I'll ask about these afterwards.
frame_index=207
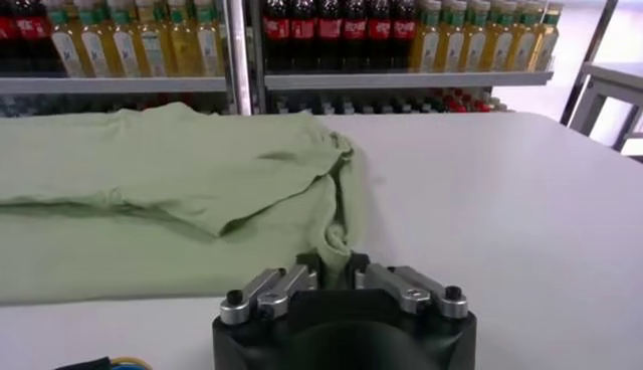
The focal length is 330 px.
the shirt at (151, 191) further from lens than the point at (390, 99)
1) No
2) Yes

1) No

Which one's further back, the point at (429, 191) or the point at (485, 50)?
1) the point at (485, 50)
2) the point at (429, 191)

1) the point at (485, 50)

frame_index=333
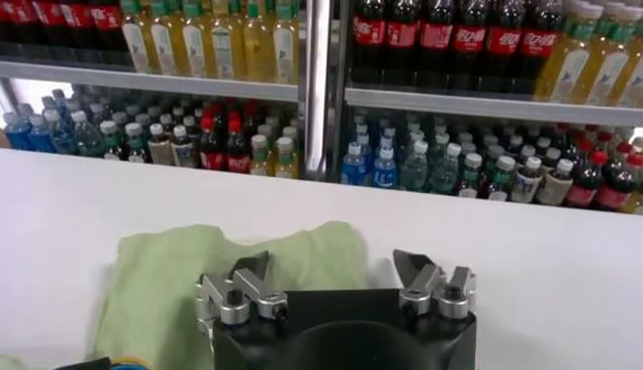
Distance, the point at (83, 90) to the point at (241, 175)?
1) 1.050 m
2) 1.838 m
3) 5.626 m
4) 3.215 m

1) 1.050 m

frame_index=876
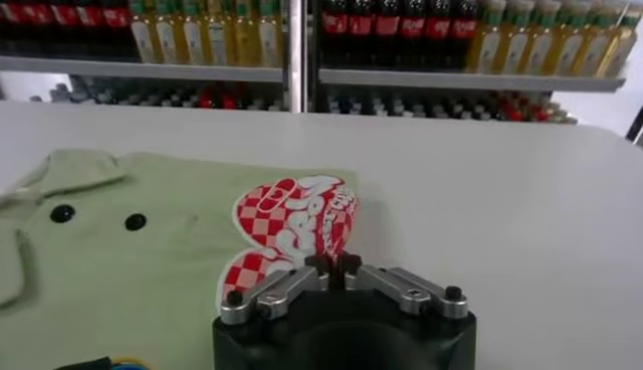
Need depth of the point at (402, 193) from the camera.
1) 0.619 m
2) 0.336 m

2) 0.336 m

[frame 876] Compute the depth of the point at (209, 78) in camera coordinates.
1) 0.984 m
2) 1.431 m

1) 0.984 m

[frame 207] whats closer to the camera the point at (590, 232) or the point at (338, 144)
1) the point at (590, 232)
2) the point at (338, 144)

1) the point at (590, 232)

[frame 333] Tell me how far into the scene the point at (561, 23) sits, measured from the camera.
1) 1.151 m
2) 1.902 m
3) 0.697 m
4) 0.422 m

3) 0.697 m

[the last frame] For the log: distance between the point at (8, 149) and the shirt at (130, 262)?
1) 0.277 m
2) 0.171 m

1) 0.277 m

